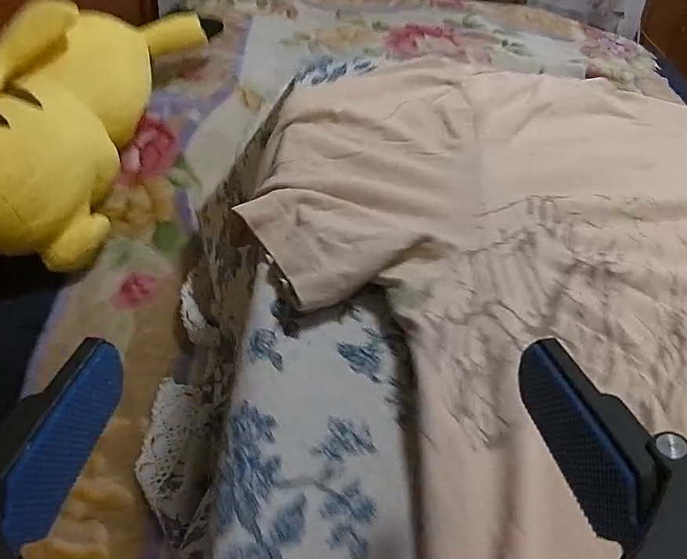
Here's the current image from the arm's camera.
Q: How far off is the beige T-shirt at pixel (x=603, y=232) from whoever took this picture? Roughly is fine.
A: 25 cm
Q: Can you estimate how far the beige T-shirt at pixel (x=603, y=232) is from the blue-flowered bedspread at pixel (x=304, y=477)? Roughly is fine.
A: 20 cm
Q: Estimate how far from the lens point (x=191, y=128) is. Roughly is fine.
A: 61 cm
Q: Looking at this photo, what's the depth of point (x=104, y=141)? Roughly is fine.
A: 50 cm
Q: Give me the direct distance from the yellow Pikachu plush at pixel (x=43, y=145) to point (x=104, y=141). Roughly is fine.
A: 9 cm
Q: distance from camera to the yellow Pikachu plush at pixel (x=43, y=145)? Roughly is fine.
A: 42 cm
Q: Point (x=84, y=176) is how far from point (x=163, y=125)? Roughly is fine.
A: 17 cm
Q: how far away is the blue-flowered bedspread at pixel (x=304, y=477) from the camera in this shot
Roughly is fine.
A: 16 cm
